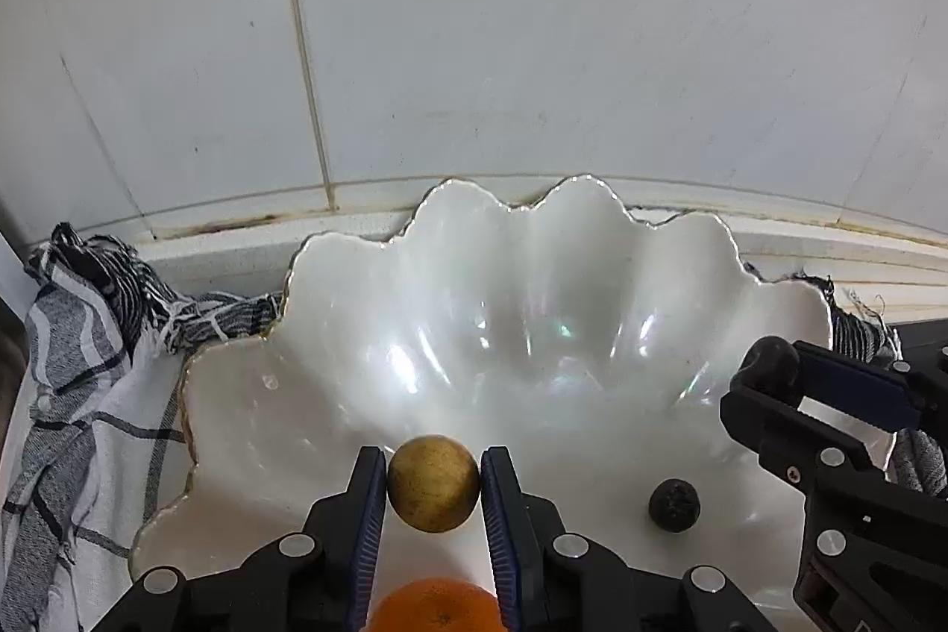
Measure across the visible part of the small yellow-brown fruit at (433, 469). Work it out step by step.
Real size: about 2.6 cm
Endpoints: (433, 434), (433, 533)
Size in pixels = 533 - 434 = 99 px
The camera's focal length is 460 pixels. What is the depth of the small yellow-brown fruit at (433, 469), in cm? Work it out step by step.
Distance = focal length * real size / size in pixels = 460 * 2.6 / 99 = 12.1 cm
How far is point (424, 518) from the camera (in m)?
0.112
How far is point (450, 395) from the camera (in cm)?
18.8
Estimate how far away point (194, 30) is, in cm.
12.9
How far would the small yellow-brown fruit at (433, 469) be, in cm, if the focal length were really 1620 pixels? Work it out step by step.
Distance = focal length * real size / size in pixels = 1620 * 2.6 / 99 = 42.5 cm
